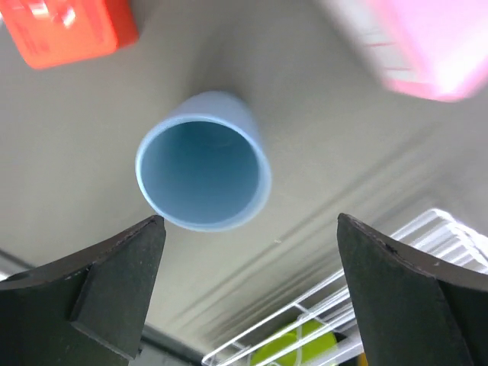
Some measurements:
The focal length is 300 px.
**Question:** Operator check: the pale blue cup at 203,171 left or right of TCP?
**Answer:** left

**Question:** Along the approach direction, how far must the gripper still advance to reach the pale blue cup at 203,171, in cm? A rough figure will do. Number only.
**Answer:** 9

